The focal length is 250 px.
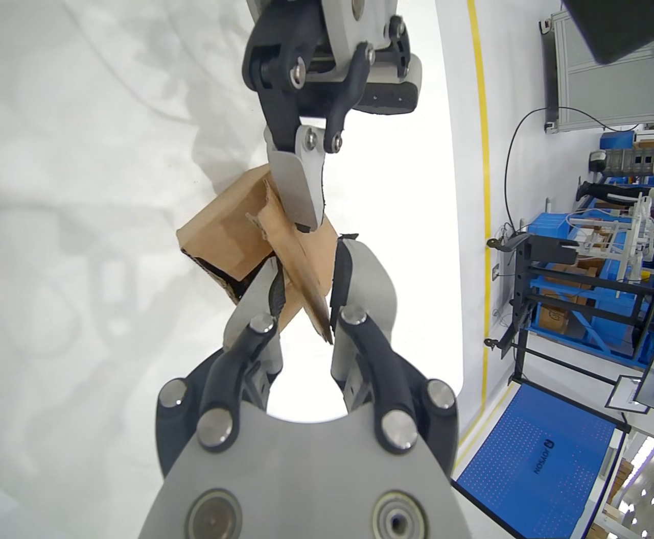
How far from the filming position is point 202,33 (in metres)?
0.173

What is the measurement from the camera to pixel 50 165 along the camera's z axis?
0.149 m

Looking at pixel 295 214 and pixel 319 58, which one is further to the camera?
pixel 295 214

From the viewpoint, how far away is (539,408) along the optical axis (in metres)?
2.611

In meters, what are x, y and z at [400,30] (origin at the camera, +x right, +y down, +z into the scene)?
(0.043, -0.115, 0.114)

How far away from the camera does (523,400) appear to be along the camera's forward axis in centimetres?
274.6

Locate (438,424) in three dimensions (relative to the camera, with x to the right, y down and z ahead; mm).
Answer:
(34, 45, 65)

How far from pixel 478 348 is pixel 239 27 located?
8.839 feet

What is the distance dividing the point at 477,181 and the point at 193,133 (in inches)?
76.06

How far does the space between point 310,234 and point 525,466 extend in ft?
11.496

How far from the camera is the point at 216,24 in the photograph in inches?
6.92

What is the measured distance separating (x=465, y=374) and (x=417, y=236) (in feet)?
7.788

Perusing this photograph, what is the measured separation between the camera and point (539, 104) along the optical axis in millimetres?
2000

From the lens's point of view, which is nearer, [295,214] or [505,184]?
[295,214]

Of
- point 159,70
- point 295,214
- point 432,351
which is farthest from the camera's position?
point 432,351

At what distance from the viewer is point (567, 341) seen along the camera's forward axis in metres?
2.256

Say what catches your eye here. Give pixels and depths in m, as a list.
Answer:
- blue mat [537, 458]: 2.177 m

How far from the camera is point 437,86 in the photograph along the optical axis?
0.991 ft
